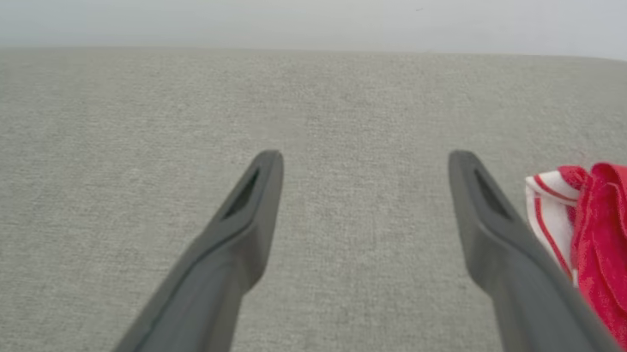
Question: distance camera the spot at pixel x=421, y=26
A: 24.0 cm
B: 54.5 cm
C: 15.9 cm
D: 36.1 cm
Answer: B

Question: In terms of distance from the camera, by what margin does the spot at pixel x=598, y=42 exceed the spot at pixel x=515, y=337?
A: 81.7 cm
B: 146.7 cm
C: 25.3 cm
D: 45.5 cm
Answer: D

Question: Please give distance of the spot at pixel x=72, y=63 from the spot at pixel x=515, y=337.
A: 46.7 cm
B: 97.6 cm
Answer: A

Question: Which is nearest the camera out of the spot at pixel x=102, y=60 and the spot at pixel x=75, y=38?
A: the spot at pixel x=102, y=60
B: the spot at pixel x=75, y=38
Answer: A

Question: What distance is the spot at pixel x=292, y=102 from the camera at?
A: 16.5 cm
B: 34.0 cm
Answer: B

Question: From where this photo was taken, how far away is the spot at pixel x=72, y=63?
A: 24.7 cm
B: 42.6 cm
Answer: B

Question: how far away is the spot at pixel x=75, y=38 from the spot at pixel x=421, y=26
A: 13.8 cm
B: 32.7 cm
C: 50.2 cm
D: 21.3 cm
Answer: C

